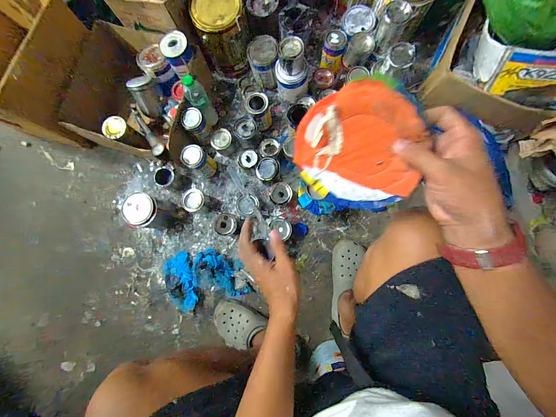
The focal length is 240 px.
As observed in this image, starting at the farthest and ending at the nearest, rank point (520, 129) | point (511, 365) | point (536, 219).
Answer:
point (536, 219) > point (520, 129) > point (511, 365)

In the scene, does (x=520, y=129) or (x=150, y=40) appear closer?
(x=520, y=129)

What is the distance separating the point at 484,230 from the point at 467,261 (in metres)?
0.04

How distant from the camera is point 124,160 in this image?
855 mm

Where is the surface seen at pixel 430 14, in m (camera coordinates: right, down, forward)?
(0.520, -0.661, 0.819)

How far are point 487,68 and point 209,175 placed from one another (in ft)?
2.75

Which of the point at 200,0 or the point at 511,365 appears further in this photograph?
the point at 200,0

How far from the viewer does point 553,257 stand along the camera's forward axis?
760mm

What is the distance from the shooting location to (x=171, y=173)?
2.578ft

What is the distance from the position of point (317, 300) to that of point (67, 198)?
0.95m

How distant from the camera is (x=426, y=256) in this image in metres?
0.33

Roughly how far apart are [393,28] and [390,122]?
558mm

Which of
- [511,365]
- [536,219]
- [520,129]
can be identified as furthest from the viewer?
[536,219]

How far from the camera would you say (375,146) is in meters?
0.30

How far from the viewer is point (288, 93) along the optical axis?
0.82 metres

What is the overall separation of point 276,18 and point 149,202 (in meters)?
0.73

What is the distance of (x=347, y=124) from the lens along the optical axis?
308 millimetres

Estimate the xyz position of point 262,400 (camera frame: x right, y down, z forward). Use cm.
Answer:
(-2.1, 26.4, 33.2)

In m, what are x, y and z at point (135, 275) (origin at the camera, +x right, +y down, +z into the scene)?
(-0.482, 0.227, 0.814)

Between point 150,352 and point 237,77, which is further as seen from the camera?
point 237,77

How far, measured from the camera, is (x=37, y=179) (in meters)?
0.95

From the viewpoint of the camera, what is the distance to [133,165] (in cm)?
86.4

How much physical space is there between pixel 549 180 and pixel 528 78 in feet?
0.98
